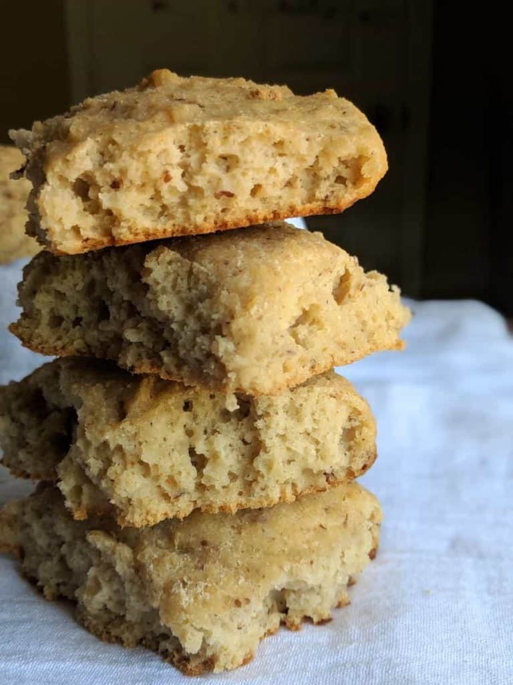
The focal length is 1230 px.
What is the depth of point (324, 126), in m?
0.290
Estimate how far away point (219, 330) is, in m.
0.270
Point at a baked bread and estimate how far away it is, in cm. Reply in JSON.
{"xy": [214, 307], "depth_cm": 27.0}
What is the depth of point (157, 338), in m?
0.287
